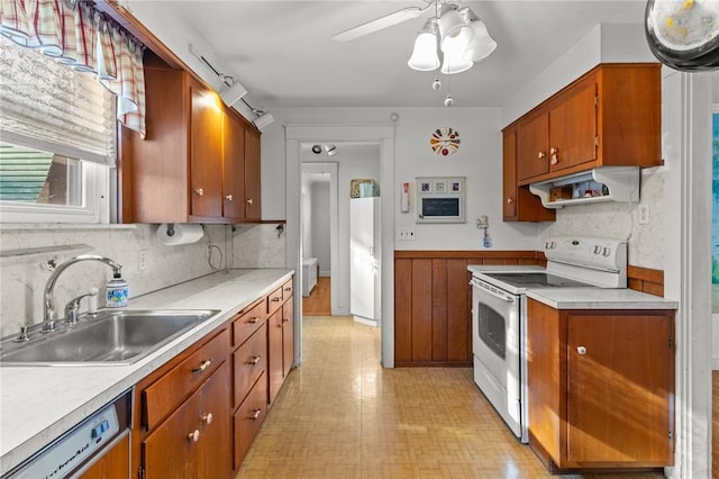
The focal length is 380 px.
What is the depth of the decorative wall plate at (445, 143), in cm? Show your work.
Edges: (429, 141), (460, 141)
True size ≈ 28.8 cm
Apparent size = 460 - 429 = 31 px
Depth = focal length * true size / apparent size = 380 * 28.8 / 31 = 353.0 cm
